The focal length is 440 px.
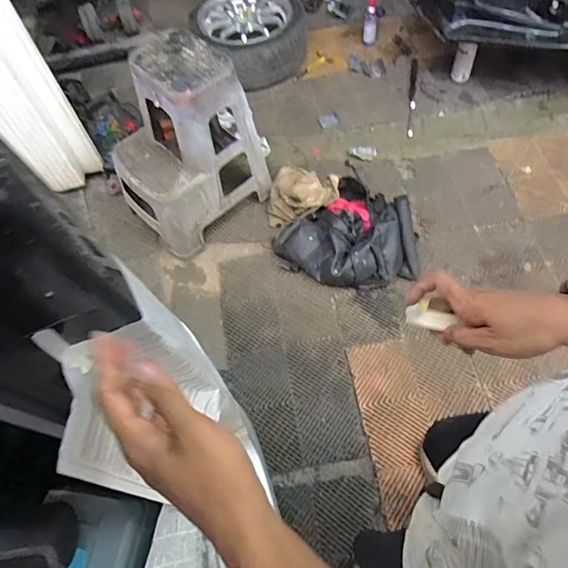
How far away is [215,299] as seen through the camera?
65.25 inches

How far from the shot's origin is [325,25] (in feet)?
7.49

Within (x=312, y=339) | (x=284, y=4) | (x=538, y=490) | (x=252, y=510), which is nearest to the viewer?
(x=252, y=510)

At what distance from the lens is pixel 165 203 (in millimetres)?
1514

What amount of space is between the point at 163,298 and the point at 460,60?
5.607 ft

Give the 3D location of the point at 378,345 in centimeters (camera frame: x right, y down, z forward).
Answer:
(32.4, 21.1, 152.7)

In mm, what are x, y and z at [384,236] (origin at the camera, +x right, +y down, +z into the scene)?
(349, -164, 1545)

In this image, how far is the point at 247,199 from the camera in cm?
181.5

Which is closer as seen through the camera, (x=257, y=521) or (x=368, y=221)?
(x=257, y=521)

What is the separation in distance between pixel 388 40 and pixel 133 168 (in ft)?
5.04

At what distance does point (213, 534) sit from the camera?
0.29m

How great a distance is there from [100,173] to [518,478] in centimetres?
196.2

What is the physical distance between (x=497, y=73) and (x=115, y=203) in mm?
1774

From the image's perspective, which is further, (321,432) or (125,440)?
(321,432)

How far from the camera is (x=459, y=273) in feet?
5.47

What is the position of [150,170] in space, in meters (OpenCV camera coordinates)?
(-0.468, -0.398, 1.561)

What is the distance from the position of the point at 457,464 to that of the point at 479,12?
6.006 ft

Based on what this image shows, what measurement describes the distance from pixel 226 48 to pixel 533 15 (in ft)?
4.05

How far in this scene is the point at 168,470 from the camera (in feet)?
0.95

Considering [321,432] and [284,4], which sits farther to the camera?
[284,4]

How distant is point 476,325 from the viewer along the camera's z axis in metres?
0.45

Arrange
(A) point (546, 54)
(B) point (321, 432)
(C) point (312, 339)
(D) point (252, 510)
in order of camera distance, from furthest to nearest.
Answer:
(A) point (546, 54)
(C) point (312, 339)
(B) point (321, 432)
(D) point (252, 510)

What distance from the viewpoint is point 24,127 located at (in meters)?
1.60
